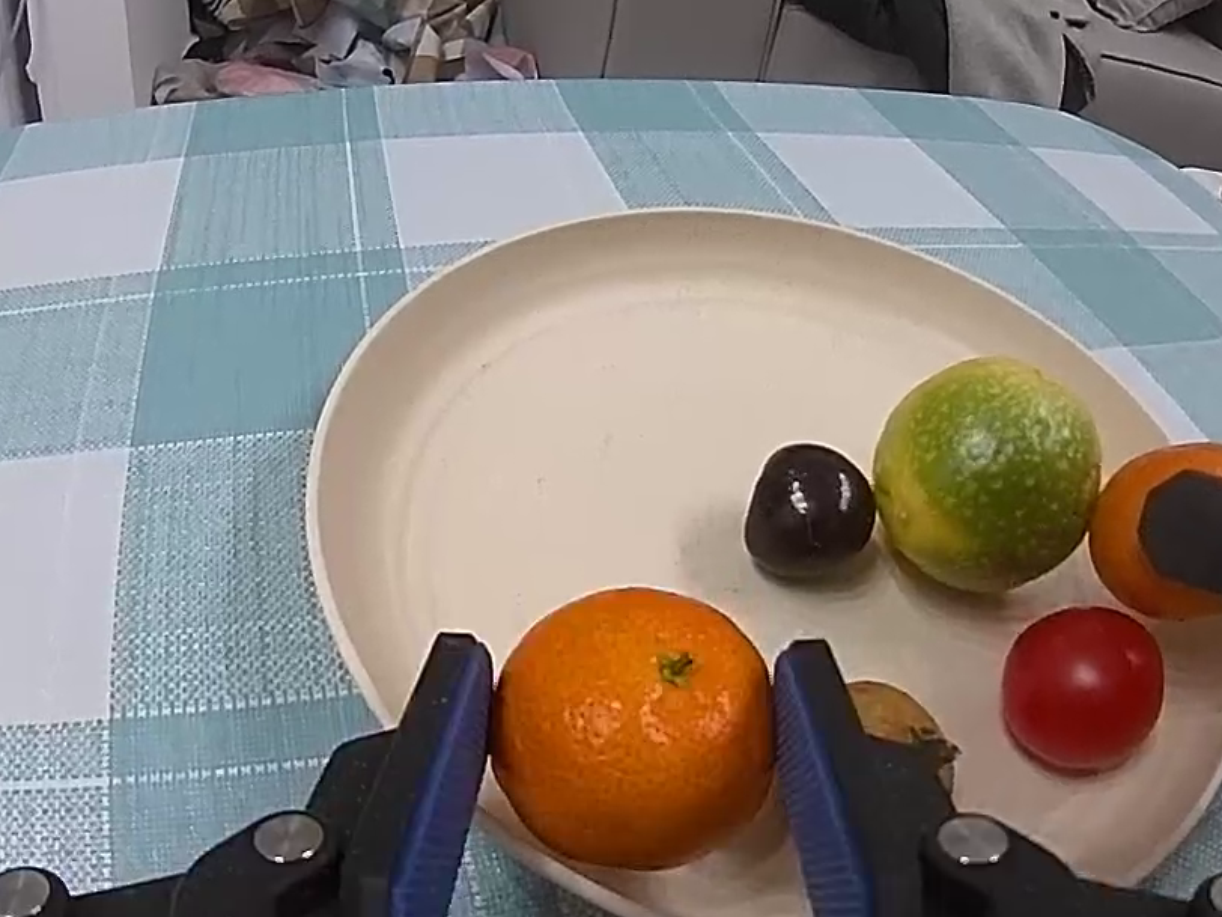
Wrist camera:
Q1. If this photo were mirrored top-to-bottom, would the red tomato at (1082, 687) appear on the right or left of the dark plum?
A1. right

Q2. Would it be wrong to say the green-yellow citrus is in the right half of the picture?
A2. no

Q3. Would the red tomato at (1082, 687) have to move leftward in the image to sit directly above or below the dark plum?
A3. yes

Q4. To push the green-yellow citrus off the farther of the photo's left and right edges, which side of it do I poke, left or right?
A4. right

Q5. Suppose someone stood far beyond both objects, looking straight back toward the camera. Which would be nearer to them, the green-yellow citrus or the orange mandarin at (635, 728)?
A5. the green-yellow citrus

Q6. Towing the green-yellow citrus and the orange mandarin at (635, 728) away from the lens together, is the orange mandarin at (635, 728) the trailing one?
A6. yes

